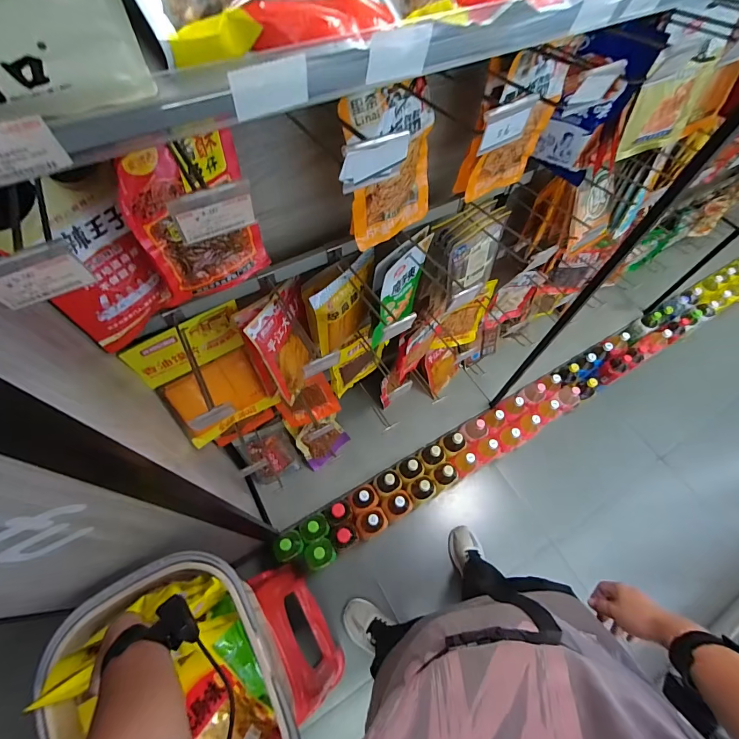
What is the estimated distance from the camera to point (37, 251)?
0.773 ft

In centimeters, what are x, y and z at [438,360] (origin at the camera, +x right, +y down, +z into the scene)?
(25.7, -3.3, 139.0)

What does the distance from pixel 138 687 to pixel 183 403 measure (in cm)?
47.7

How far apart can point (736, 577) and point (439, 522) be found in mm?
1124

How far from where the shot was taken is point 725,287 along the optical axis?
1807mm

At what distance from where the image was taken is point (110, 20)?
0.192m

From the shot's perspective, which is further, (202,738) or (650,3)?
(202,738)

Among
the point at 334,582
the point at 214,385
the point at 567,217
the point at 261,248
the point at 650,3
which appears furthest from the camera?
the point at 334,582

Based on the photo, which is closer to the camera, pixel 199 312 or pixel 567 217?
pixel 199 312

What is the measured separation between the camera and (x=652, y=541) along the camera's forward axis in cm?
156.5

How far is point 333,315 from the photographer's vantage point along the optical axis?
29.24 inches

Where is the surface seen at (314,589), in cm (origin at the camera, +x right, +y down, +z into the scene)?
(-17.8, 71.8, 121.6)

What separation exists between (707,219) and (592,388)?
1.139 metres

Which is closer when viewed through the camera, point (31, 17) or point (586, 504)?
point (31, 17)

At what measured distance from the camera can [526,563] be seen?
143.5 centimetres

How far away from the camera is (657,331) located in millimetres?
1647

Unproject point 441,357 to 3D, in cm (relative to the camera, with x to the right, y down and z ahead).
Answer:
(27.0, -4.5, 139.2)

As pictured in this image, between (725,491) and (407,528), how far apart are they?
1.302 m

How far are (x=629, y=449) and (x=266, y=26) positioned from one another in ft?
6.274

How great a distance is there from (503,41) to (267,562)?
4.579ft

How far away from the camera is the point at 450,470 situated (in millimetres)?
1237

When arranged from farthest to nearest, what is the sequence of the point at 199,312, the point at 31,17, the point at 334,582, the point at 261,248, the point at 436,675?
the point at 334,582 → the point at 199,312 → the point at 261,248 → the point at 436,675 → the point at 31,17

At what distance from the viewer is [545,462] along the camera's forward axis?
1.692 metres
